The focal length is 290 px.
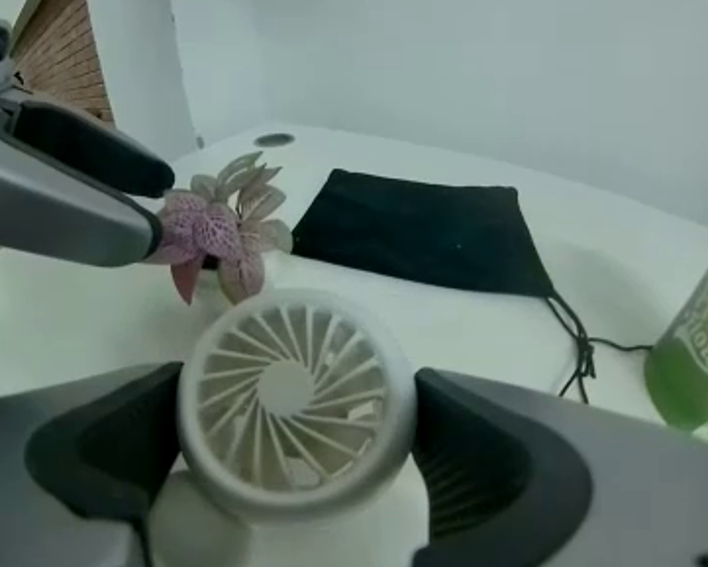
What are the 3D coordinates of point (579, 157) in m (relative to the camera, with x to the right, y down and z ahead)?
(0.356, -0.174, 0.383)

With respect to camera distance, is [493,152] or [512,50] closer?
[512,50]

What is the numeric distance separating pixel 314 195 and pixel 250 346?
232 millimetres

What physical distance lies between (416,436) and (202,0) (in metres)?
0.635

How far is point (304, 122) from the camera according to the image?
1.805ft

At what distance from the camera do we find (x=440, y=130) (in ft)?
1.486

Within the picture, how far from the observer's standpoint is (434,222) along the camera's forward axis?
0.842 feet

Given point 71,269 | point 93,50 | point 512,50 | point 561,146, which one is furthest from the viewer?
point 93,50

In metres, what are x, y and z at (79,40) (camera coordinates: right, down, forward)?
(-1.220, -1.050, 0.685)

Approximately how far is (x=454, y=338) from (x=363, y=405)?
0.105 meters

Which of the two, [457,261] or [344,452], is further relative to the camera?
[457,261]

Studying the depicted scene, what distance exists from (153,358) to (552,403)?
194mm

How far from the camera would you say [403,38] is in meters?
0.371

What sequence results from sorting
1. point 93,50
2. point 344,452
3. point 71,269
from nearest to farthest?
point 344,452 < point 71,269 < point 93,50

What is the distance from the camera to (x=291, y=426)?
0.089 metres

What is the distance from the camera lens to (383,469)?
88 millimetres

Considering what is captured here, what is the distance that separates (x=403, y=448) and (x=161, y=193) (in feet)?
0.569

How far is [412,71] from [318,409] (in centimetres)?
50.1

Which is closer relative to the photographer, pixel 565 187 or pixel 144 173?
pixel 144 173

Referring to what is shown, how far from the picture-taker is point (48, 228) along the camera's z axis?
6.3 centimetres

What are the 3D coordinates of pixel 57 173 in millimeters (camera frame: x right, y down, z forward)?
(-97, -32, 64)

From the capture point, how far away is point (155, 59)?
0.369m

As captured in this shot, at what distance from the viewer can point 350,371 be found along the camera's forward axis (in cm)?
10.0
